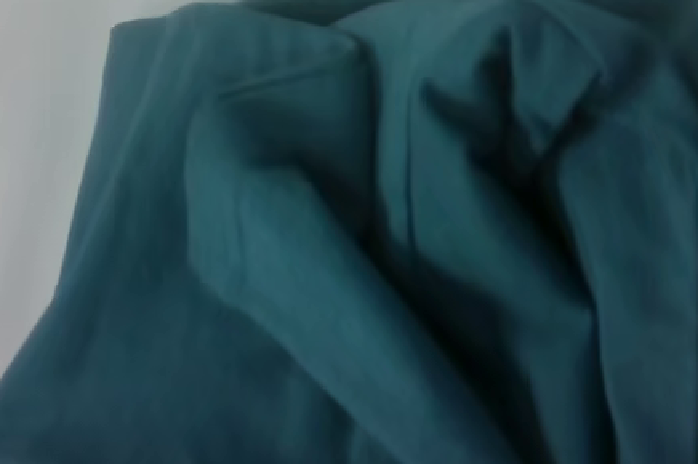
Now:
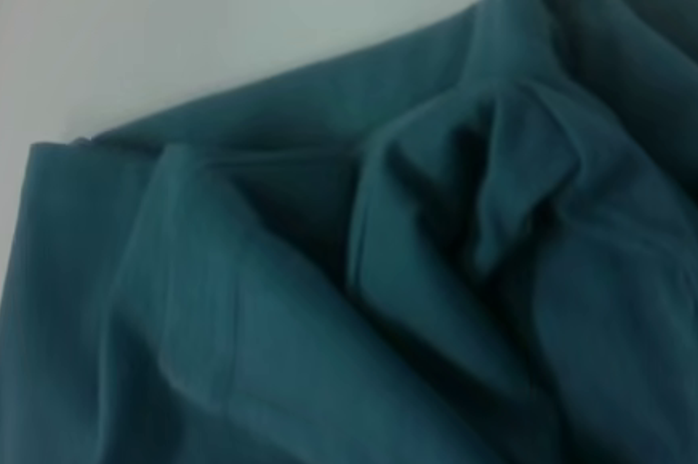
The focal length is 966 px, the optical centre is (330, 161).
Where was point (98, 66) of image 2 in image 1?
out of view
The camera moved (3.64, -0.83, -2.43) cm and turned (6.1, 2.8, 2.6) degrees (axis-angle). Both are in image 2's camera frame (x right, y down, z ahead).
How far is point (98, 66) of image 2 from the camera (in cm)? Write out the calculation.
Match in image 1: out of view, so can't triangulate
Depth by eye ~ 37.4 cm
